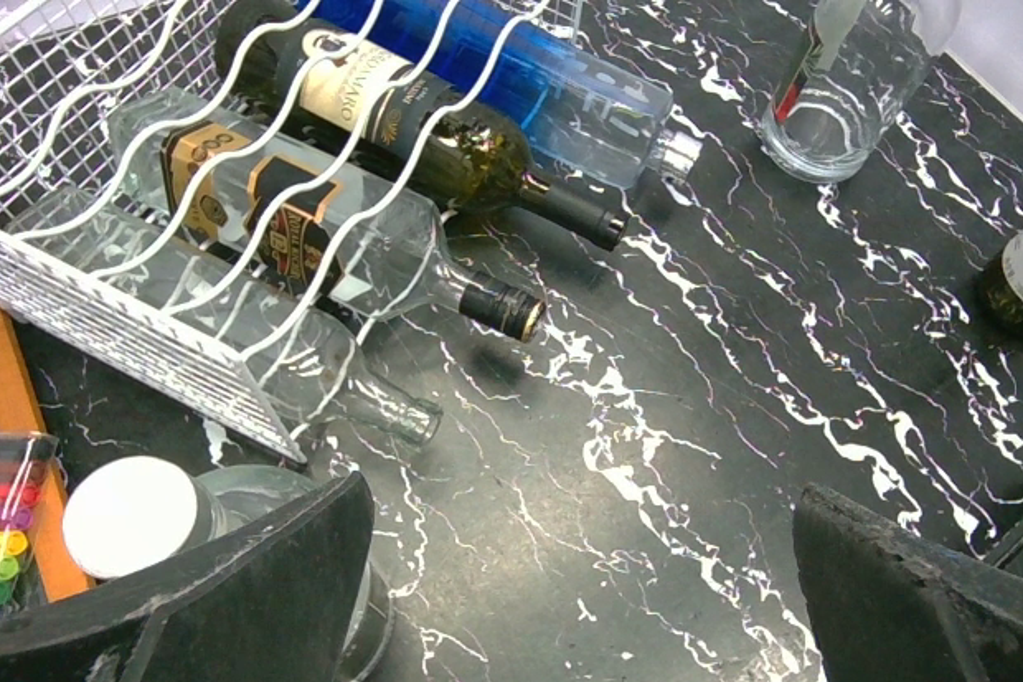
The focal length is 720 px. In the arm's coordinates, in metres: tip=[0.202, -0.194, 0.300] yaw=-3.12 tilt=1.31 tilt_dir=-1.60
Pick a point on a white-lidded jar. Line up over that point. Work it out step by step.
White-lidded jar: pixel (132, 516)
Spot straight below the gripper: (496, 640)
Gap right in the image ≈ -0.109 m
Gap up in the image ≈ 0.004 m
Image right, in the arm's axes = (cos(yaw), sin(yaw)) = (cos(-3.12), sin(-3.12)) = (-1.000, -0.022)
Image up, in the arm's axes = (-sin(yaw), cos(yaw)) = (0.022, -1.000)
Move = gap right · image right + gap up · image up = -0.109 · (-1.000, -0.022) + 0.004 · (0.022, -1.000) = (0.109, -0.002) m
New position = tip + move = (0.202, -0.194) + (0.109, -0.002) = (0.311, -0.196) m
Distance to move = √(0.109² + (-0.002)²) = 0.109 m
Lined up already (within 0.02 m)? 0.109 ≥ 0.02, so no
